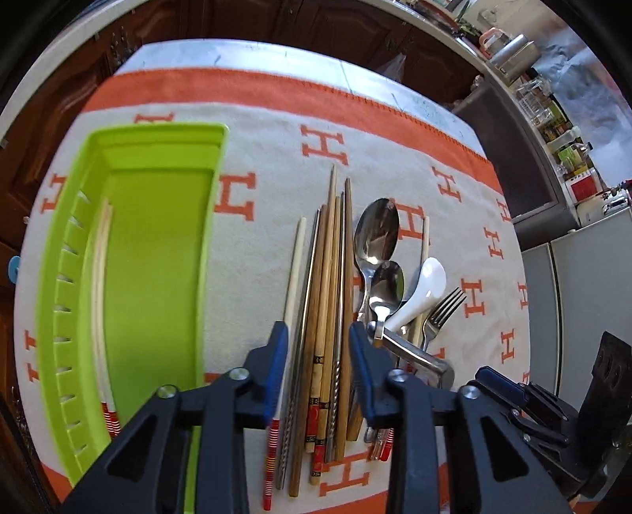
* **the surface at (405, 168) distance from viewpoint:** 10 inches.
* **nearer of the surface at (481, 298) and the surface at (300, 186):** The surface at (300, 186).
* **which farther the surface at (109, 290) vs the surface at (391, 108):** The surface at (391, 108).
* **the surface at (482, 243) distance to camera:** 11 inches.
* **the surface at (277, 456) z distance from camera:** 5 inches.
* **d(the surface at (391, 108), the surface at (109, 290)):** 15 inches.
